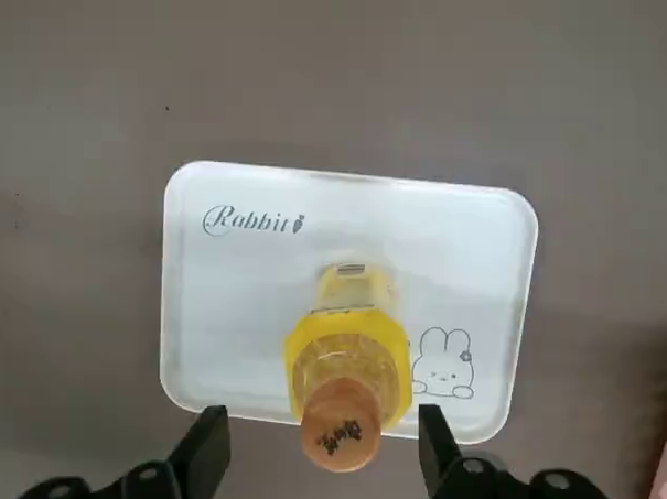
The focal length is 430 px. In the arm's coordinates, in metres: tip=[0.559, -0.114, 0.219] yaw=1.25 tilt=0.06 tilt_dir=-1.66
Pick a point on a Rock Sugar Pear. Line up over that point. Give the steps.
Rock Sugar Pear: at (347, 369)
Spot straight below the gripper: (326, 415)
Gap right in the image: about 0.006 m
Gap up in the image: about 0.010 m
Image right, in the arm's axes = (cos(yaw), sin(yaw)) = (cos(1.25), sin(1.25)) = (0.315, 0.949)
Image up, in the arm's axes = (-sin(yaw), cos(yaw)) = (-0.949, 0.315)
Move = gap right * image right + gap up * image up = 0.006 * (0.315, 0.949) + 0.010 * (-0.949, 0.315) = (-0.008, 0.009) m
New position = tip + move = (0.559, -0.114) + (-0.008, 0.009) = (0.551, -0.105) m
Length of the move = sqrt((-0.008)^2 + 0.009^2) = 0.012 m
Lined up before the move (within 0.02 m)? 0.012 < 0.02, so yes
